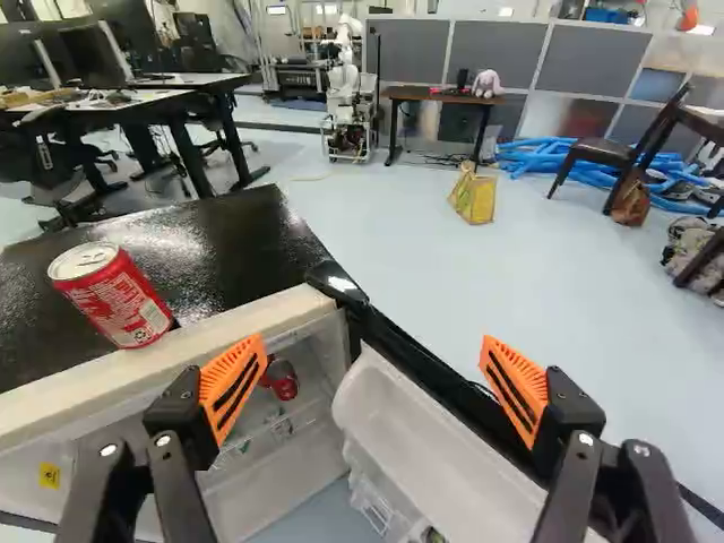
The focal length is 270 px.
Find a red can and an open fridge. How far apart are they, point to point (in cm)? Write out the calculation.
Red can: pixel (114, 296), depth ≈ 24.1 cm
Open fridge: pixel (203, 243), depth ≈ 43.2 cm
Offset across the image ≈ 8.5 cm
Depth offset = 43.2 - 24.1 = 19.1 cm
Total distance = sqrt(offset across the image^2 + depth offset^2) = sqrt(8.5^2 + 19.1^2) = 20.9 cm
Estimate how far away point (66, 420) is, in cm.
24.3
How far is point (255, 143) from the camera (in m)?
3.41
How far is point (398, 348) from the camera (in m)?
0.30
